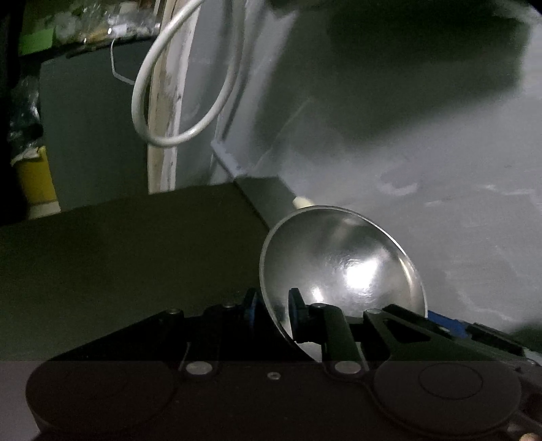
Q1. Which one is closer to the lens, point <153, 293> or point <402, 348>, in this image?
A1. point <402, 348>

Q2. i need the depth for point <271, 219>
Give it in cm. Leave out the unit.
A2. 30.8

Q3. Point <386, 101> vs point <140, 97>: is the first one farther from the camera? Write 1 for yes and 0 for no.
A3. 0

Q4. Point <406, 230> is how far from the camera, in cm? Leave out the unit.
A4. 23.5

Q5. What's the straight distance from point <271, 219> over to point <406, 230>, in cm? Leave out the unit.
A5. 15.7

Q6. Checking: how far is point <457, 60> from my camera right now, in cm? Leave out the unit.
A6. 13.9

